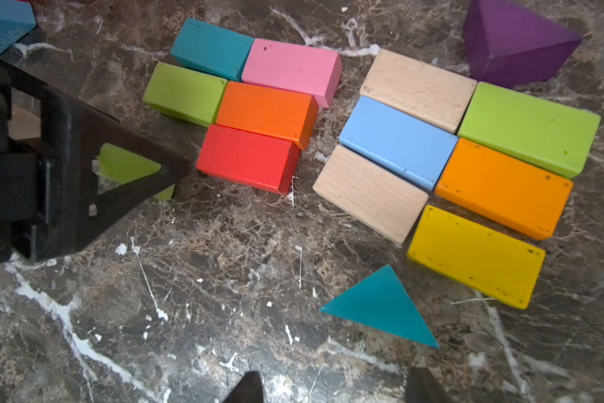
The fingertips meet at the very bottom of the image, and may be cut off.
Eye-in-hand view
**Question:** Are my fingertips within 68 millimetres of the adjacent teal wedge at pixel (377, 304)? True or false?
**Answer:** True.

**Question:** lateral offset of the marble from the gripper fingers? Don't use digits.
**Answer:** One hundred sixty-four millimetres to the left.

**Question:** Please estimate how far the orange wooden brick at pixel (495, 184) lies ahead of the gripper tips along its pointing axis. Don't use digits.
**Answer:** Seventy-three millimetres.

